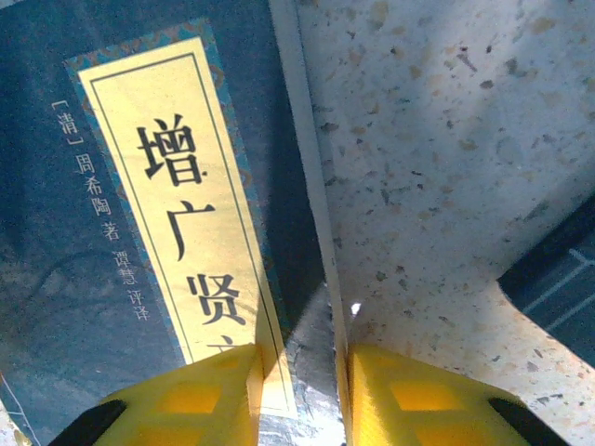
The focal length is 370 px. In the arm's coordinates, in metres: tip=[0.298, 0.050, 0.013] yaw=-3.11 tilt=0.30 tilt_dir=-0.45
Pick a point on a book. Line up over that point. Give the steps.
Book: pixel (160, 241)
Where the gripper would land: (304, 361)
Offset right in the image: about -0.033 m
Offset up in the image: about 0.032 m
Image right, in the arm's axes = (cos(yaw), sin(yaw)) = (cos(-3.11), sin(-3.11)) = (-1.000, -0.032)
Image up, in the arm's axes = (-sin(yaw), cos(yaw)) = (0.032, -1.000)
Move = offset right * image right + offset up * image up = -0.033 * (-1.000, -0.032) + 0.032 * (0.032, -1.000) = (0.034, -0.031) m
Target = tip + move = (0.298, 0.050) + (0.034, -0.031) = (0.332, 0.019) m
Length of the move = sqrt(0.034^2 + (-0.031)^2) = 0.046 m
Lined up to begin with (within 0.02 m)? 0.046 >= 0.02, so no
